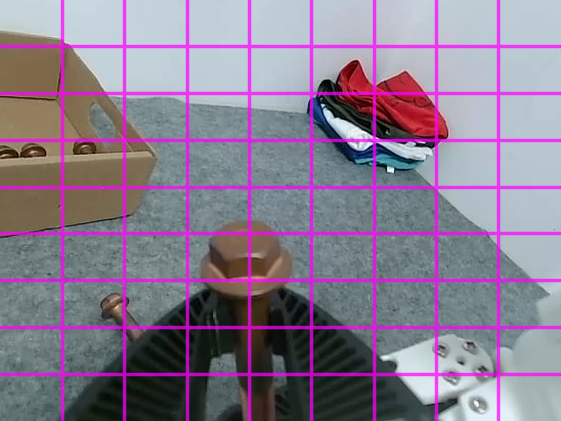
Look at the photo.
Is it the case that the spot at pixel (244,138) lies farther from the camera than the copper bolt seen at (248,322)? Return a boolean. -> true
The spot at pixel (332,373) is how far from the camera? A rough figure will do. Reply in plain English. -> Somewhere near 0.09 metres.
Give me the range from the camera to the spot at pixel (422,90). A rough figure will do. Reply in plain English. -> Close to 0.78 metres.
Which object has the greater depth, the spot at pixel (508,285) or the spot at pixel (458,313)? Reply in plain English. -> the spot at pixel (508,285)
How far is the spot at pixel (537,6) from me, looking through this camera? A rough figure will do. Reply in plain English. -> Around 0.63 metres.
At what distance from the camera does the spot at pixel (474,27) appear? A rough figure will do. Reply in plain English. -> Its depth is about 0.70 metres.
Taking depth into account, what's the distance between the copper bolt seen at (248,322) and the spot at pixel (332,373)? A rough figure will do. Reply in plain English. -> It's about 0.03 metres.
